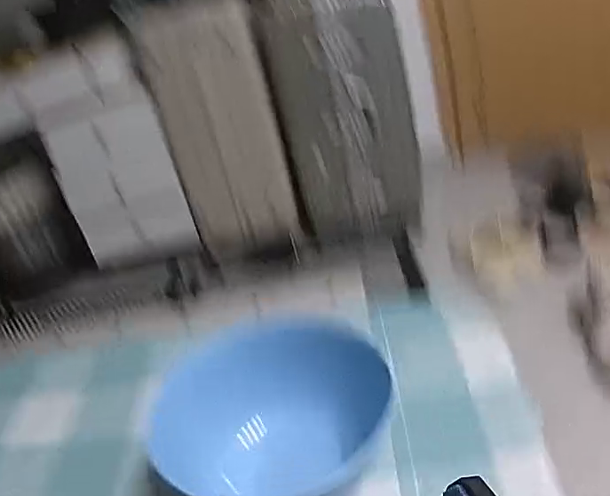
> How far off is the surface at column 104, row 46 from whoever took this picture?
It's about 1.34 m away.
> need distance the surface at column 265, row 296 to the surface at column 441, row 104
Looks like 1.01 m.
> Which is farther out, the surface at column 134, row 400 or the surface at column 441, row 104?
The surface at column 441, row 104.
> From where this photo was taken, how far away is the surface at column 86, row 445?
0.45 m, roughly.
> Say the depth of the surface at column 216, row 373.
0.40 m or so.
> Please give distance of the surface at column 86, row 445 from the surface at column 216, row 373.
0.17 m
